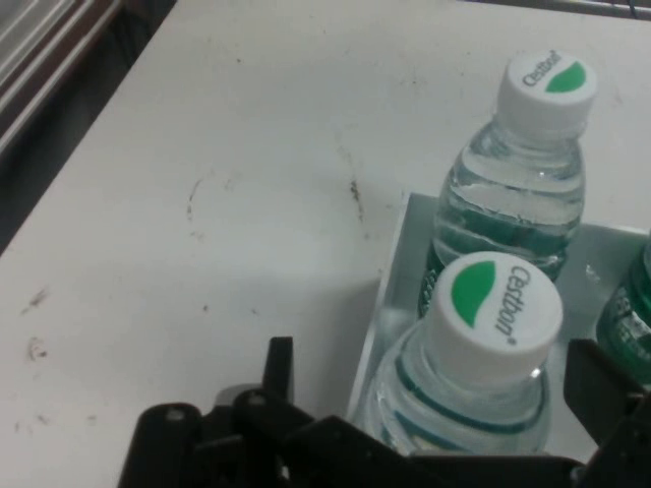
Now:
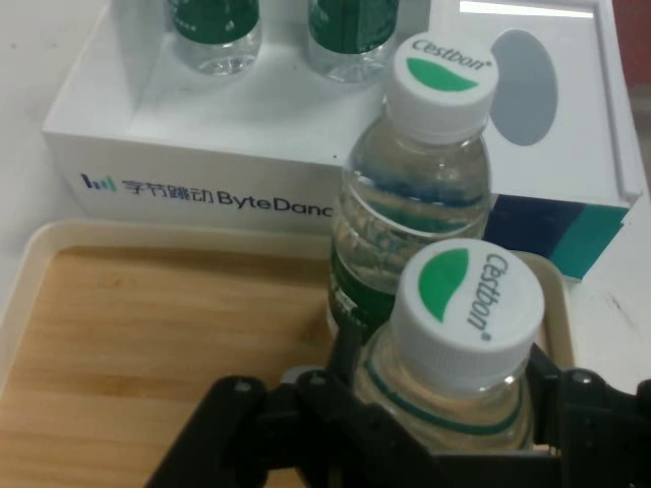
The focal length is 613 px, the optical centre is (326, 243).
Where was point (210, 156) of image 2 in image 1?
out of view
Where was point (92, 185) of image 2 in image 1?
out of view
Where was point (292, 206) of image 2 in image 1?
out of view
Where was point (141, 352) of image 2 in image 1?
out of view
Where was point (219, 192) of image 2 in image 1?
out of view
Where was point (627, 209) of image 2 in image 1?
out of view
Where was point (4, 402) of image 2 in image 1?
out of view
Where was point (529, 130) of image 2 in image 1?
out of view
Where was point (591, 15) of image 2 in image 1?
out of view
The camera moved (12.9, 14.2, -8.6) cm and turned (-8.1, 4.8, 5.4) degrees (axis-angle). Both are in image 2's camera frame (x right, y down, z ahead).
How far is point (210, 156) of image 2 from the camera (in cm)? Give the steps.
Match in image 1: out of view, so can't triangulate
Depth ≈ 31.4 cm
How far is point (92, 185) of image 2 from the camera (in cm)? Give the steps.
Match in image 1: out of view, so can't triangulate
Depth ≈ 35.1 cm
